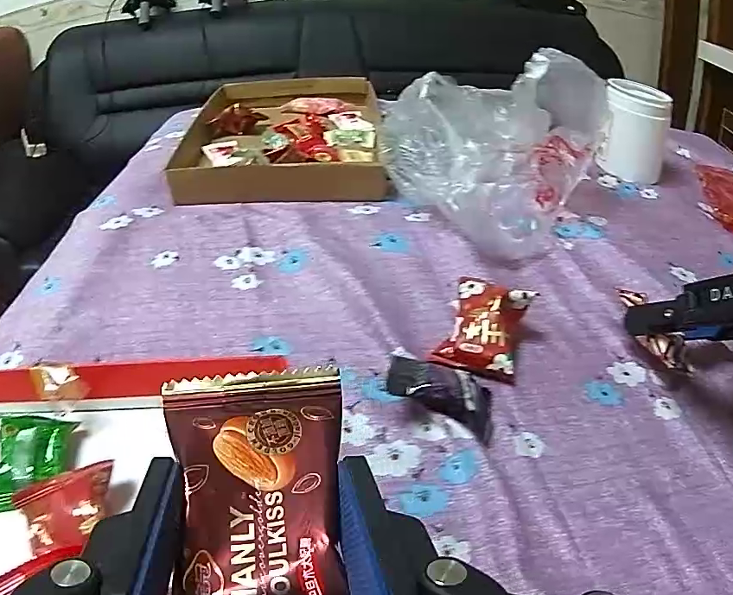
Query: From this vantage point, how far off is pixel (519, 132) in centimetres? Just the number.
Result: 47.3
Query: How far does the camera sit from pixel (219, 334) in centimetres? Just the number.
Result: 32.0
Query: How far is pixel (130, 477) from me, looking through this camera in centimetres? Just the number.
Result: 21.8
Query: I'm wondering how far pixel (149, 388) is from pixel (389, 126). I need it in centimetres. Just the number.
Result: 29.2
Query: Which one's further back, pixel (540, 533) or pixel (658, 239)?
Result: pixel (658, 239)
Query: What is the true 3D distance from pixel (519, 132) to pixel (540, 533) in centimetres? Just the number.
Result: 36.8
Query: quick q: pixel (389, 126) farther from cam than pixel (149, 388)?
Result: Yes
